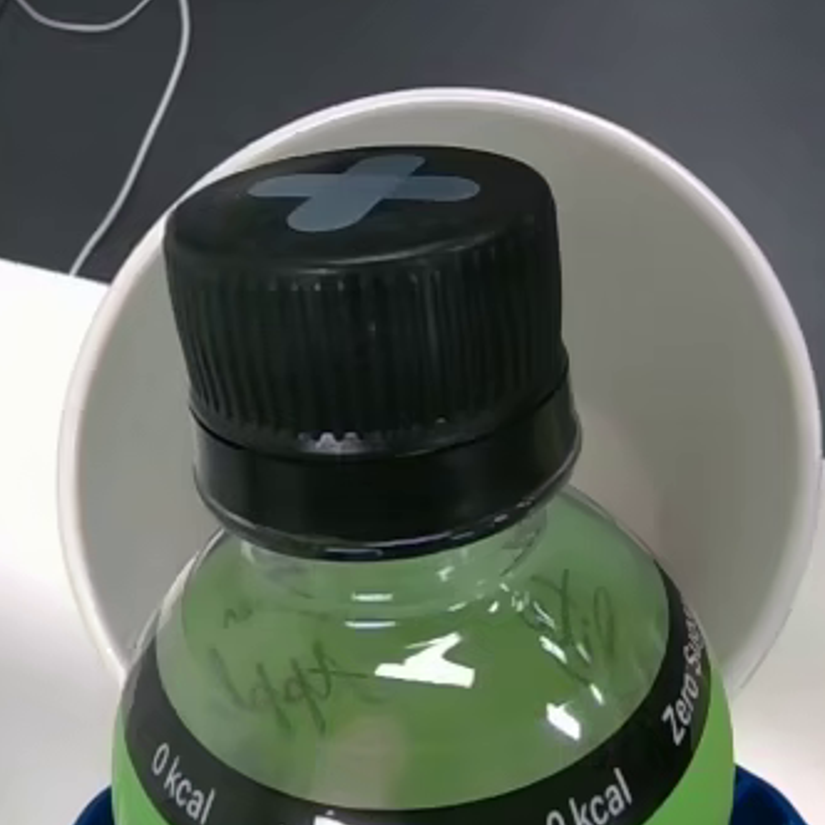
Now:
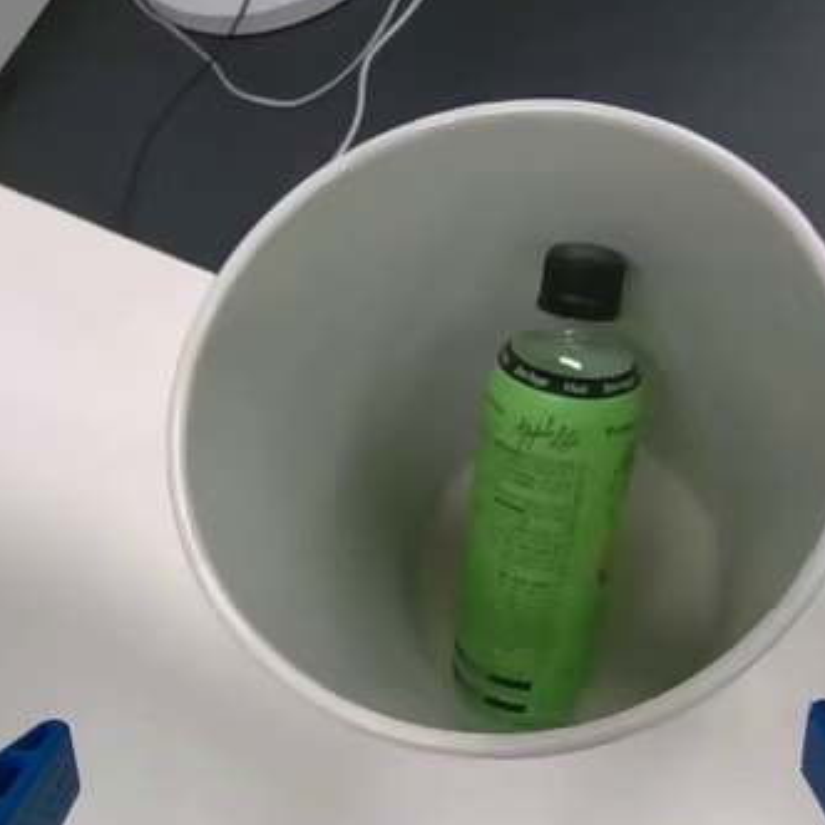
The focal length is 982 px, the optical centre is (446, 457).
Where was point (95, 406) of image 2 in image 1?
out of view
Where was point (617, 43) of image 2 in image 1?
out of view
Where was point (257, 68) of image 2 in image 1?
out of view
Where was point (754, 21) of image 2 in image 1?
out of view
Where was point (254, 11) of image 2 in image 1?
out of view
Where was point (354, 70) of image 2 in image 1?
out of view
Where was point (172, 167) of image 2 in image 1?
out of view
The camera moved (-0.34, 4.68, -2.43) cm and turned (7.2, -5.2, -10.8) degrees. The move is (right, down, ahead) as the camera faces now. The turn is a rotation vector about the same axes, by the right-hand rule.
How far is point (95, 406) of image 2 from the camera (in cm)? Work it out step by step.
Same point in image 1: out of view, so can't triangulate
Estimated depth ≈ 58.5 cm
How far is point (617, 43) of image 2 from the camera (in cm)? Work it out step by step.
Same point in image 1: out of view, so can't triangulate
Estimated depth ≈ 150.6 cm
